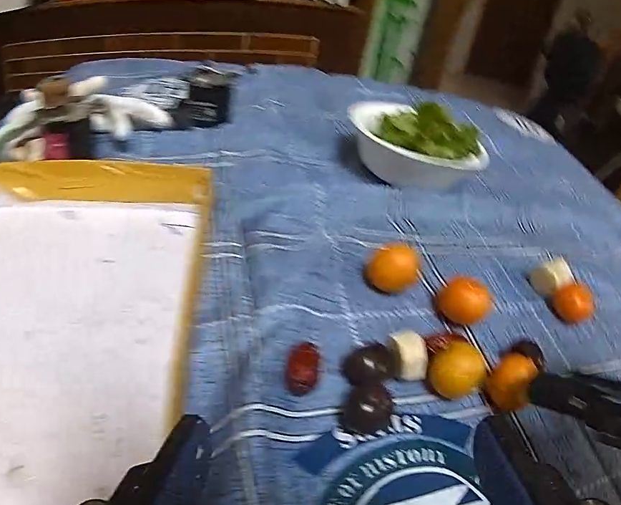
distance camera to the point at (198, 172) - 32.5 cm
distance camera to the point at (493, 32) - 404.6 cm
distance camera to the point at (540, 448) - 21.7 cm
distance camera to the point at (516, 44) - 410.1 cm
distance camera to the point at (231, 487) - 17.2 cm
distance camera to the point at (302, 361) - 23.0 cm
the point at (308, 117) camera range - 53.6 cm
